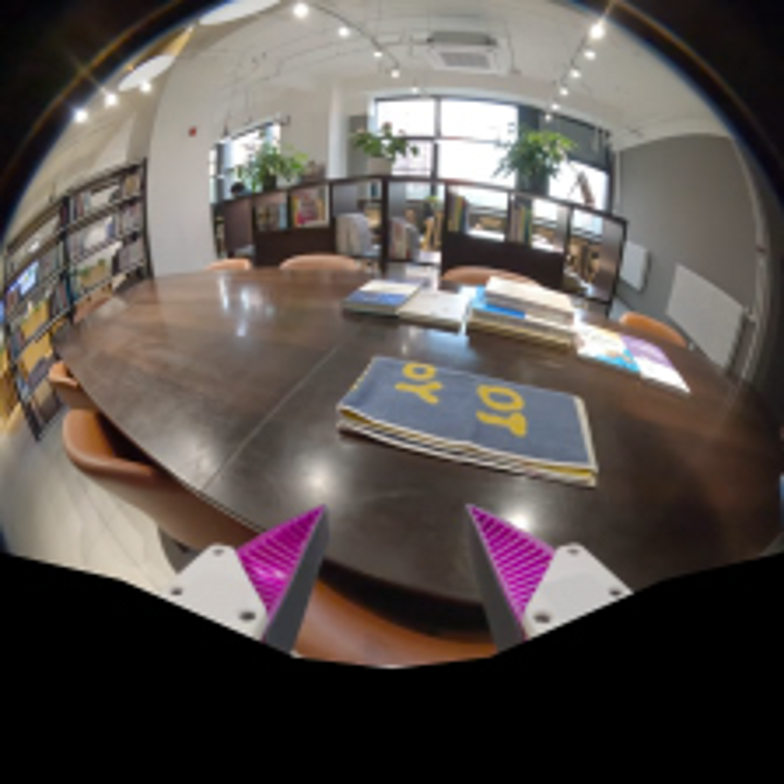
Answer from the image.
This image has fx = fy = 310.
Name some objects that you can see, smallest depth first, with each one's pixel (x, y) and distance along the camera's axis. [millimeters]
- stack of books: [432, 411], 437 mm
- stack of books: [649, 362], 585 mm
- stack of books: [519, 320], 642 mm
- white book: [425, 306], 743 mm
- blue book: [379, 295], 770 mm
- brown leather chair: [463, 274], 1040 mm
- green potted plant: [383, 148], 1620 mm
- green potted plant: [274, 162], 1722 mm
- white radiator: [635, 260], 3291 mm

